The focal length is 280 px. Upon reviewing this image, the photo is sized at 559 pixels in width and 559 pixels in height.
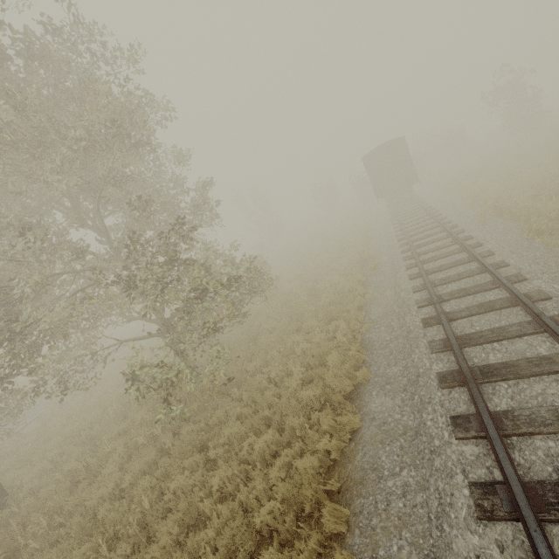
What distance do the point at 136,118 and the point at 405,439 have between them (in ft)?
32.7

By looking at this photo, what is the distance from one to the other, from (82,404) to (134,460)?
29.0 ft

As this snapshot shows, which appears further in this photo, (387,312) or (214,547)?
(387,312)

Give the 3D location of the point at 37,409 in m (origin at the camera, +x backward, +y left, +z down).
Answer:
(-17.75, 15.39, 8.24)

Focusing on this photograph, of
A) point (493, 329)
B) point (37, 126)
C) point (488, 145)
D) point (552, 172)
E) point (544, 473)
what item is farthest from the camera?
point (488, 145)

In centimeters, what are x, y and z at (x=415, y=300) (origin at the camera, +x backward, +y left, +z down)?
(-823, -400, 60)

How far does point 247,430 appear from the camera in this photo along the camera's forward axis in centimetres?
666

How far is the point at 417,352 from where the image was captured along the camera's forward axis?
619cm

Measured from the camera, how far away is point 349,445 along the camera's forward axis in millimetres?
5375

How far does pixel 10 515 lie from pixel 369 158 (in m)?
27.0

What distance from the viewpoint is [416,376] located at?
5641mm

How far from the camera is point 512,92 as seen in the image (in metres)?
24.6

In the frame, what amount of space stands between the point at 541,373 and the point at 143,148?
10.5m

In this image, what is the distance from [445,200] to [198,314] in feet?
58.3

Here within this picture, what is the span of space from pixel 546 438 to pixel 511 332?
90.6 inches

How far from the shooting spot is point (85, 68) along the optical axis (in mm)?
7391

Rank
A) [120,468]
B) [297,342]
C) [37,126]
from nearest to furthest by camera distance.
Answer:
[37,126] → [120,468] → [297,342]

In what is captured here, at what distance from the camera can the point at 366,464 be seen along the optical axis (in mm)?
4586

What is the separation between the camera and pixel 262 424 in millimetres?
6984

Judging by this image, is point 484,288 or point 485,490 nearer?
point 485,490

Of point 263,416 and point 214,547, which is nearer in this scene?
point 214,547

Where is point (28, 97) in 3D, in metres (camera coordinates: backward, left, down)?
(-5.95, 5.35, -3.88)

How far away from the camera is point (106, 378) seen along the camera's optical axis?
679 inches
